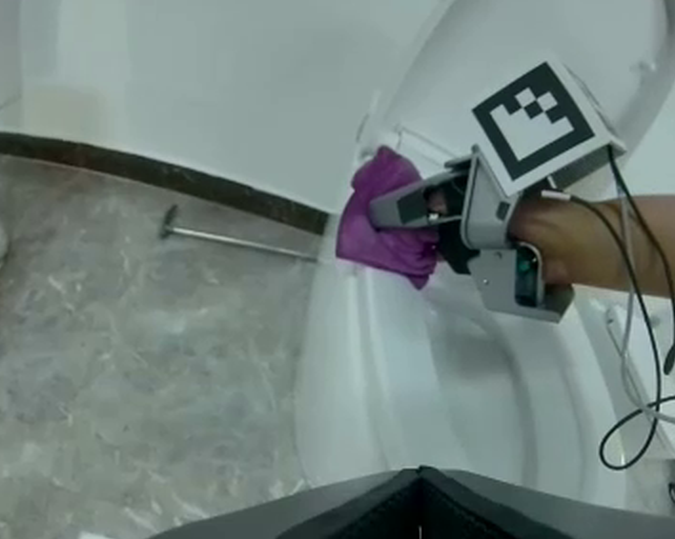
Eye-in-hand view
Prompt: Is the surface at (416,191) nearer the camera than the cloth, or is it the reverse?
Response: the surface at (416,191)

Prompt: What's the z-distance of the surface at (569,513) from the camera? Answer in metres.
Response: 0.045 m

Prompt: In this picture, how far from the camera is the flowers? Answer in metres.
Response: The camera can't see the flowers from here.

